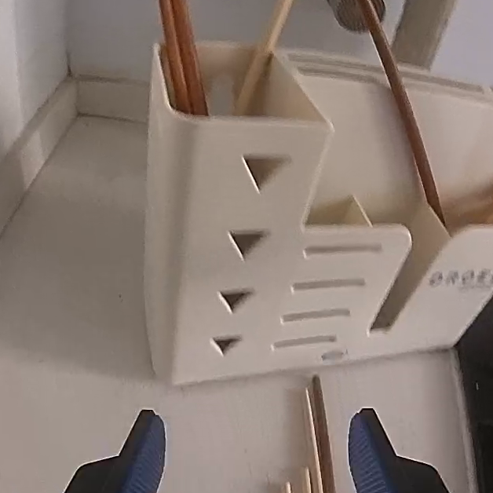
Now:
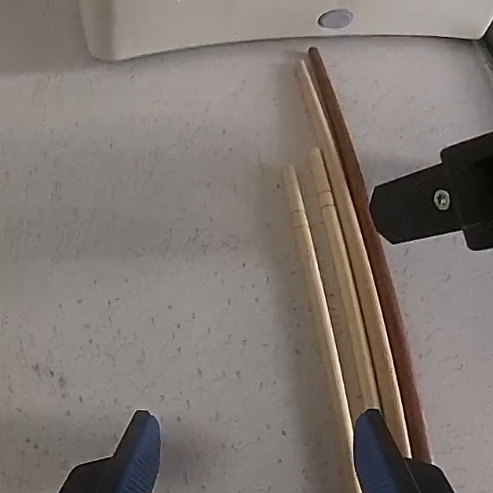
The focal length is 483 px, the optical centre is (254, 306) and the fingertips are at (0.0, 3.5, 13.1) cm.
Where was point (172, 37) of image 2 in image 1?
[215, 372]
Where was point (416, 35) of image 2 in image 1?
[399, 354]
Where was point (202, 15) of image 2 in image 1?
[237, 362]
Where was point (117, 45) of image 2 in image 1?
[176, 375]
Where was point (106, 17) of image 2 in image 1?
[170, 359]
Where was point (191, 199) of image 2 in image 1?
out of view
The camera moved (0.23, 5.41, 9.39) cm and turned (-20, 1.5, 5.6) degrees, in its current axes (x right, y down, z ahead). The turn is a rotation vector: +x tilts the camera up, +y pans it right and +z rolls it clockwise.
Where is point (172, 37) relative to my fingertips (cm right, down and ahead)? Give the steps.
In image 1: (215, 372)
Lens distortion: too large to triangulate
Estimated depth ≈ 17.0 cm
Right of the camera ≈ -3.3 cm
Down from the camera ≈ -10.8 cm
From the fingertips = (right, down, depth) − fingertips = (-3.3, -10.8, 17.0) − (0.0, 3.5, 13.1) = (-3.3, -14.3, 3.9) cm
Between the fingers? no
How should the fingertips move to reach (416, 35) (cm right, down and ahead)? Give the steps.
In image 1: (399, 354)
Lens distortion: too large to triangulate
Estimated depth ≈ 21.0 cm
Right of the camera ≈ 8.3 cm
Down from the camera ≈ -13.9 cm
From the fingertips = (right, down, depth) − fingertips = (8.3, -13.9, 21.0) − (0.0, 3.5, 13.1) = (8.3, -17.4, 7.9) cm
Between the fingers? no
